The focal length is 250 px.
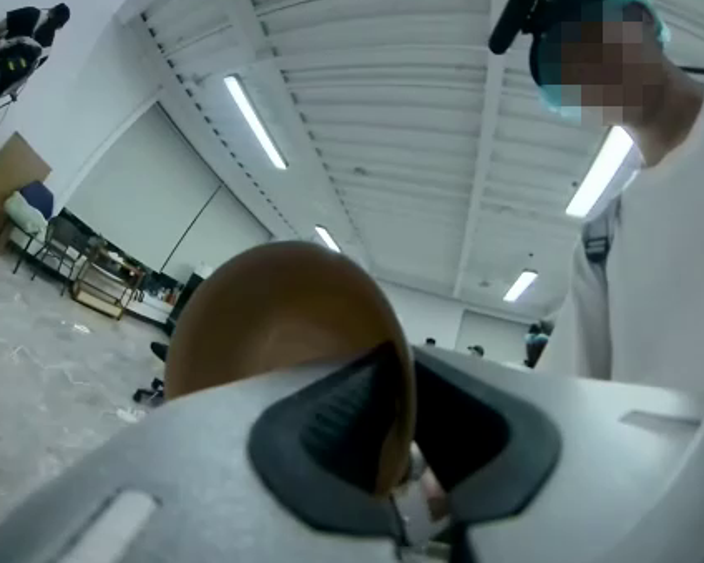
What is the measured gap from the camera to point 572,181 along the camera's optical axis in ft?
5.454

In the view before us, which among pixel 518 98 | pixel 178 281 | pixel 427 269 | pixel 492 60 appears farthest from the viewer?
pixel 427 269

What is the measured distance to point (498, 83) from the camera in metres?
1.111

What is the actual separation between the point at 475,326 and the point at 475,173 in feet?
13.172

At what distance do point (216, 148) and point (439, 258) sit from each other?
13.821 ft

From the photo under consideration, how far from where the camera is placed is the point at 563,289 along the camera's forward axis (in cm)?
350.0

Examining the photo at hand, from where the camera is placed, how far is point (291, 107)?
221.7cm

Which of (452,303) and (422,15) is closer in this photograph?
(422,15)

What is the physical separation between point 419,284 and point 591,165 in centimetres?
427.6

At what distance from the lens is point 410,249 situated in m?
4.356

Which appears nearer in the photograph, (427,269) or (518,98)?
(518,98)

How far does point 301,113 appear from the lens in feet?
7.712

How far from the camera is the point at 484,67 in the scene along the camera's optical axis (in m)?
1.171

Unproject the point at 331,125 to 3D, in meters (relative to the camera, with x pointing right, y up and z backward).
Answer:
(-0.265, 1.644, -2.354)

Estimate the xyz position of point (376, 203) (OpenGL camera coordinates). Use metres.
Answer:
(0.333, 1.106, -3.441)

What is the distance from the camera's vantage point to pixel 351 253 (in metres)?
5.249

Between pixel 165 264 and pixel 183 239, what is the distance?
0.498m

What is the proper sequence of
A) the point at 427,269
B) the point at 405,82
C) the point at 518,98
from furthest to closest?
the point at 427,269
the point at 405,82
the point at 518,98

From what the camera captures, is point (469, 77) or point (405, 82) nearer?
point (469, 77)

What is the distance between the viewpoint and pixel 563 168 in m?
1.588

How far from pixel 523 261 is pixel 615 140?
2484mm

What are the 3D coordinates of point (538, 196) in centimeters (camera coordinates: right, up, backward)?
(189.9, 79.6, -203.4)

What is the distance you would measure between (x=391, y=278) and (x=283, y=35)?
495.8 centimetres
